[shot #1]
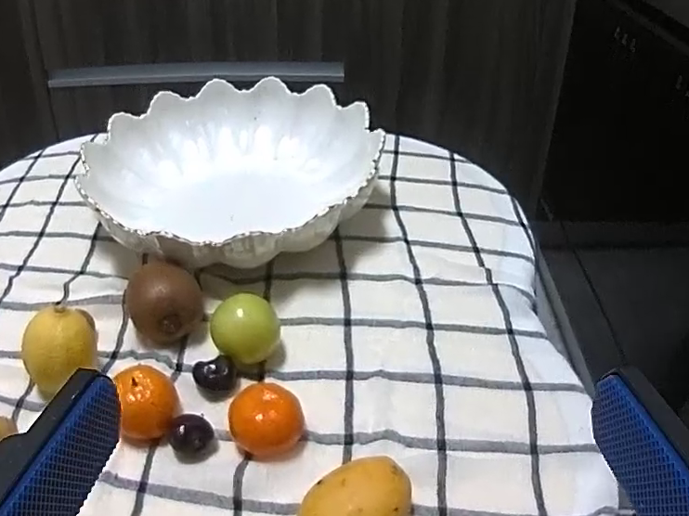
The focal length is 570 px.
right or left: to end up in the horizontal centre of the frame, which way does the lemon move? Right
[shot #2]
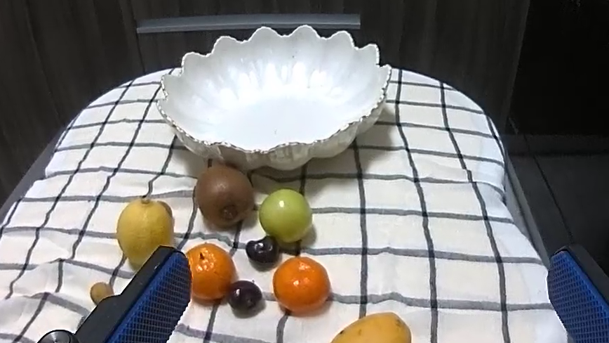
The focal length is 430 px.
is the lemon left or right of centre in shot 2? Left
